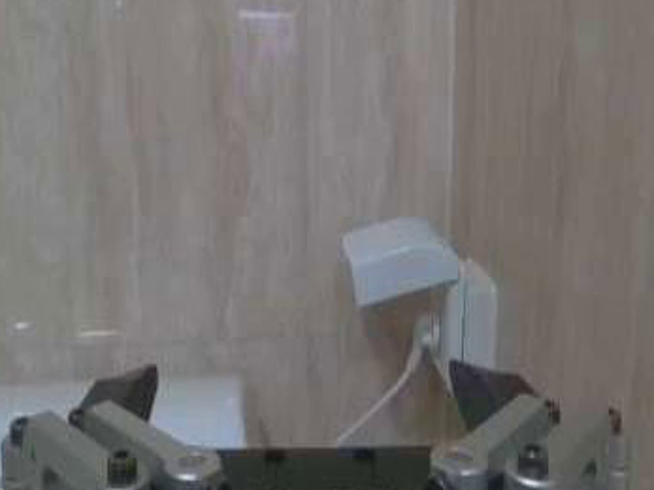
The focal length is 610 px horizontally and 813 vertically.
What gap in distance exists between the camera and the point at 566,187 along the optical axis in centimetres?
54.6

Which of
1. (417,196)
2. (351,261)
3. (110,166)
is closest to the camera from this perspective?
(351,261)

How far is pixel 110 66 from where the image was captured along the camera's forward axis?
71.1cm

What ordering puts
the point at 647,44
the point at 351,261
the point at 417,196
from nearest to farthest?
the point at 647,44 < the point at 351,261 < the point at 417,196

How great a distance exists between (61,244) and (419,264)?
0.434 metres

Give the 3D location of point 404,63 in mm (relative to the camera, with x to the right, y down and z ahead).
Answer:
(95, -173, 770)

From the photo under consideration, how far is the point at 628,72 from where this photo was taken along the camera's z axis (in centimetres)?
45.9

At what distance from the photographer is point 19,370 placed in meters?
0.754

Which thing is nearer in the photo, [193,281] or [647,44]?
[647,44]

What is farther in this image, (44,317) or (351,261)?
(44,317)

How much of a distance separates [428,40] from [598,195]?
329mm

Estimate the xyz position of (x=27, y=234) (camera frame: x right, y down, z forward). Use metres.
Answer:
(-0.372, -0.010, 0.728)

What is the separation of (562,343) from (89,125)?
1.804 feet

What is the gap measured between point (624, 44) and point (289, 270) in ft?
1.452

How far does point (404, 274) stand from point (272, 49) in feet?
0.866

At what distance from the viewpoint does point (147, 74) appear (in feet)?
2.360

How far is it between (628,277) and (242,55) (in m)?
0.463

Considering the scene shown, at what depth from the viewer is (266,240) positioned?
775 millimetres

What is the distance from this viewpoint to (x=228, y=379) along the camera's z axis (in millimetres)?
720

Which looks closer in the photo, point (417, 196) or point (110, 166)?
point (110, 166)

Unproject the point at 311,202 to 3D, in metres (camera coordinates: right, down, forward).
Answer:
(-0.021, -0.042, 0.776)

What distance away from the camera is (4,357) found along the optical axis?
0.748 m

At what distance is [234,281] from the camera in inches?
30.60
